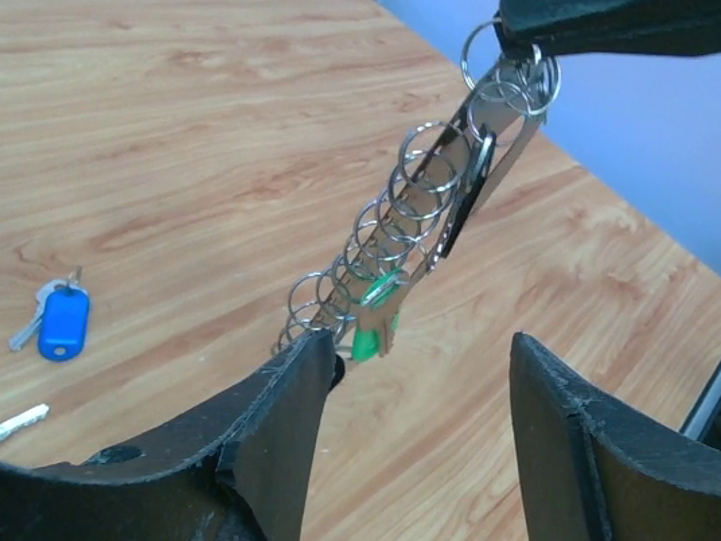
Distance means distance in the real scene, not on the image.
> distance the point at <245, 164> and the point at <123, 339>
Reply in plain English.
Around 7.9 in.
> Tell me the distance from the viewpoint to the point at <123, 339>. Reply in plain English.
It's about 14.0 in away.
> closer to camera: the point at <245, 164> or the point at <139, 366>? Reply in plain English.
It's the point at <139, 366>.
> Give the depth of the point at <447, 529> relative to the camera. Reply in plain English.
It's 13.0 in away.
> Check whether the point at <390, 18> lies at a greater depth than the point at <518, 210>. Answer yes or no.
Yes
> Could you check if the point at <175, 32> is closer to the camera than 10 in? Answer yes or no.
No
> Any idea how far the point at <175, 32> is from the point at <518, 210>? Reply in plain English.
Just about 15.5 in.
